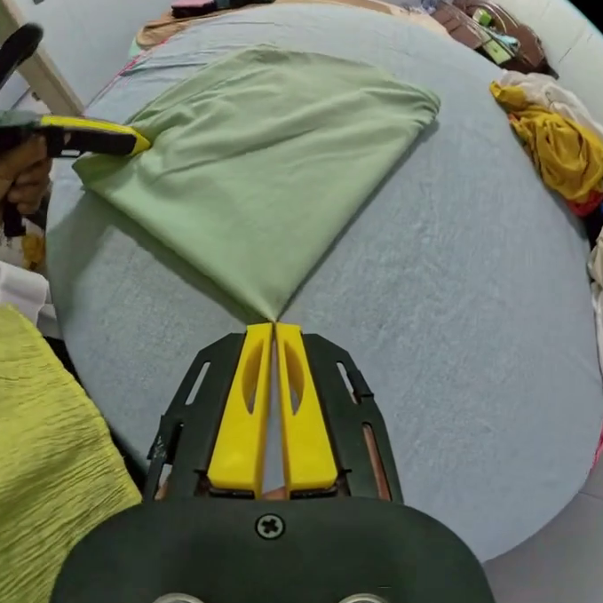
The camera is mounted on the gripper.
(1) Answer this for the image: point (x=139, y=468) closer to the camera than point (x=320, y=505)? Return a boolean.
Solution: false
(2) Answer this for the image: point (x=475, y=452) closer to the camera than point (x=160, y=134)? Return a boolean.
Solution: true
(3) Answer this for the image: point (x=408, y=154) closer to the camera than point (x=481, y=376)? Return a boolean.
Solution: false
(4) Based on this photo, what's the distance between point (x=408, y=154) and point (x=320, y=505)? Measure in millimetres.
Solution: It's about 358 mm.
